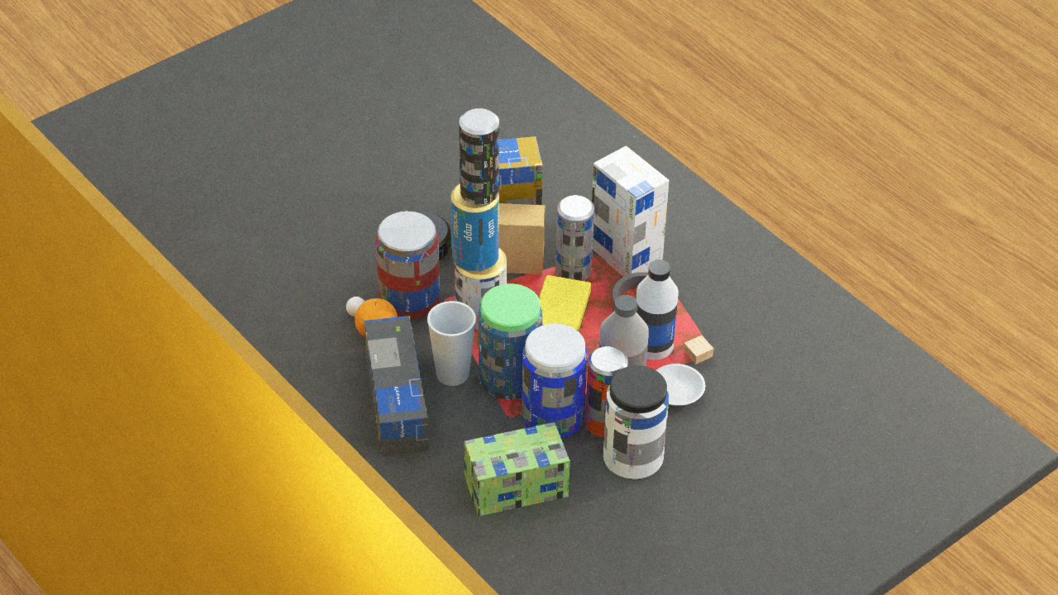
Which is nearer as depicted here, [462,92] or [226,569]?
[226,569]

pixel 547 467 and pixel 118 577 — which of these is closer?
pixel 547 467

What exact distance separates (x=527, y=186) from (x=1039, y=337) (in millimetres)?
1568

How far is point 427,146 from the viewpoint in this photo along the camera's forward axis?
328.4 centimetres

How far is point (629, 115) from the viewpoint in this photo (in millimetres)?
4668

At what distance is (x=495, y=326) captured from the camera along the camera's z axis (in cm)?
281.0

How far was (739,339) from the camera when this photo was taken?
3.00 meters

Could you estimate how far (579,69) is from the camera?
15.678 feet

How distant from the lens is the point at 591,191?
3.21 meters

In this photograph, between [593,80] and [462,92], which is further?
[593,80]

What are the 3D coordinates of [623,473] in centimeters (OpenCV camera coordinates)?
(12.7, 23.5, 280.0)

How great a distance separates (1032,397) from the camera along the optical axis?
4.08 metres

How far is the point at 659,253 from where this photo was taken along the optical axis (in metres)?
3.08

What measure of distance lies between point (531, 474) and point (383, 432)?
0.703 ft

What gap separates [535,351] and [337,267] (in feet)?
1.47

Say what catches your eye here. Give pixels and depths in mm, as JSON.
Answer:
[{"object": "box", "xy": [628, 211], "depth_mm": 2987}, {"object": "can", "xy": [474, 233], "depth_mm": 2872}]

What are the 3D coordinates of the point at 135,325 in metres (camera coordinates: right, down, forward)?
(-0.490, 0.034, 2.601)

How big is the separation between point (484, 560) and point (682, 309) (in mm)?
539
